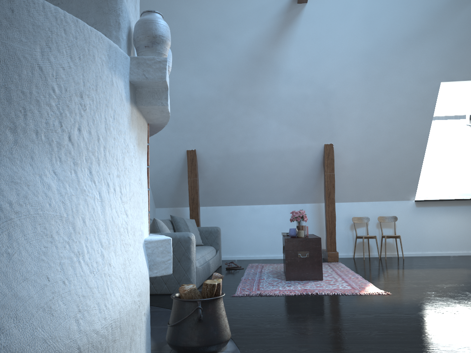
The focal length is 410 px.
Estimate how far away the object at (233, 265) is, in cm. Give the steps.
Edges: (226, 267), (243, 268)
Real size: about 25.9 cm
Apparent size = sqrt((243 - 226)^2 + (268 - 267)^2) = 17 px
Distance from the camera = focal length * real size / apparent size = 410 * 25.9 / 17 = 624.6 cm
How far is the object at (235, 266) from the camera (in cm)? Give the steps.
Edges: (225, 268), (243, 268)
Real size: about 26.3 cm
Apparent size = 243 - 225 = 18 px
Distance from the camera = focal length * real size / apparent size = 410 * 26.3 / 18 = 599.1 cm
